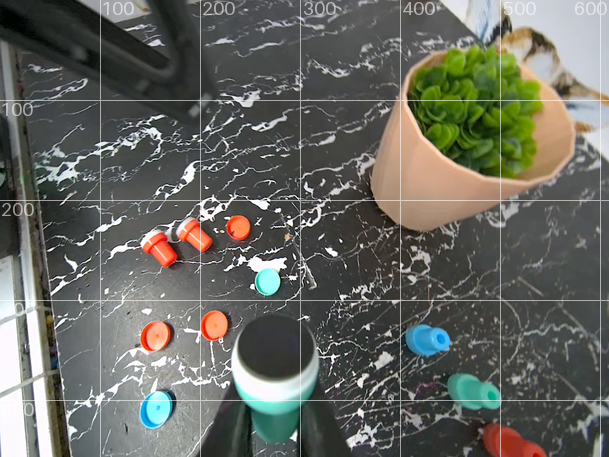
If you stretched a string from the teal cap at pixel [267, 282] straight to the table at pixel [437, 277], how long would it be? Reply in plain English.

18.7 cm or so.

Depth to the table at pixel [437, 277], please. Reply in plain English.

I'd estimate 29.7 cm.

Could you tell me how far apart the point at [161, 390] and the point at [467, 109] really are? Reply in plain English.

That's roughly 34.8 cm.

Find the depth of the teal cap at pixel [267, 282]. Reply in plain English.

Roughly 26.6 cm.

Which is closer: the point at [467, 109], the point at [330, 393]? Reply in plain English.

That's the point at [330, 393].

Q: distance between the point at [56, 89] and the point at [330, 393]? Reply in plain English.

Best guess: 49.8 cm.

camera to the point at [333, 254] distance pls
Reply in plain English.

About 29.1 cm.

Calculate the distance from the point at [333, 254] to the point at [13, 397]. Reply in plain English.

About 32.9 cm, straight-line.

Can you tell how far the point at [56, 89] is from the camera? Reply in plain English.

The point at [56, 89] sits about 33.0 cm away.

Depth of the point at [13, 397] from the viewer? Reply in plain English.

Roughly 20.3 cm.

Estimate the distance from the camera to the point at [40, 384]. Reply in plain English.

It's about 20.9 cm away.

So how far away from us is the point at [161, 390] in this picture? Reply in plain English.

Depth: 22.1 cm.

